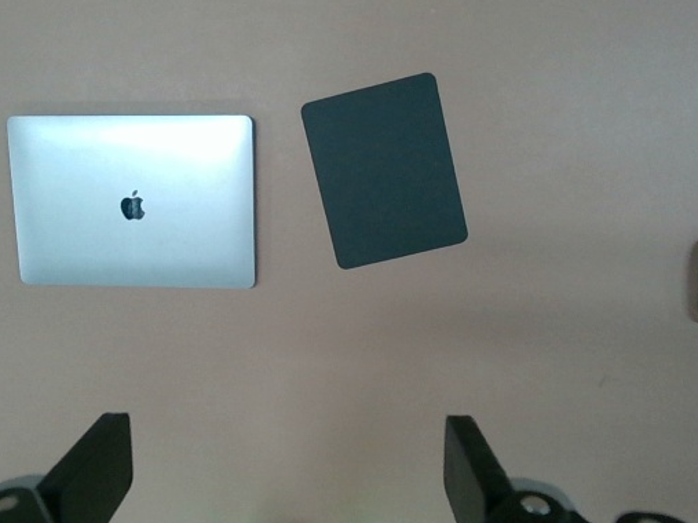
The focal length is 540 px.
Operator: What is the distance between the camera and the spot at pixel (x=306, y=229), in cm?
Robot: 65.9 cm.
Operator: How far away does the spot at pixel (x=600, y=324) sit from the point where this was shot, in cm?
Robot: 68.7 cm.
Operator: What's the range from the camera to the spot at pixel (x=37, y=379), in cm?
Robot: 69.4 cm.
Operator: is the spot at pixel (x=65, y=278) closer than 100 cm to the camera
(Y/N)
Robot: Y.
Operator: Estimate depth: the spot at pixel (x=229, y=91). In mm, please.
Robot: 626 mm.
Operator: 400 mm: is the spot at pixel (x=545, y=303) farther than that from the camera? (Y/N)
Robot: Y.
